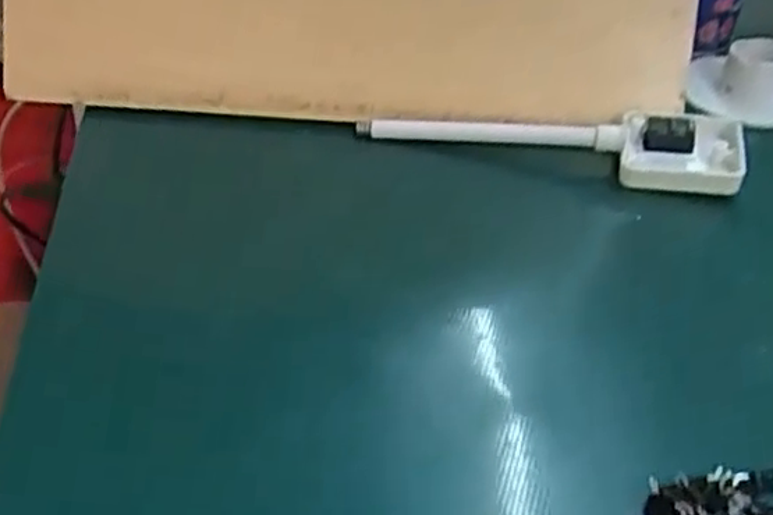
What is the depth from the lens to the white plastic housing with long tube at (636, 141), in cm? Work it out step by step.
Edges: (356, 128), (745, 158)
Actual span across the line of sight ~ 16.8 cm
Apparent span = sqrt((745 - 356)**2 + (158 - 128)**2) = 390 px
Focal length ~ 890 px
Distance = focal length * actual span / apparent span = 890 * 16.8 / 390 = 38.3 cm
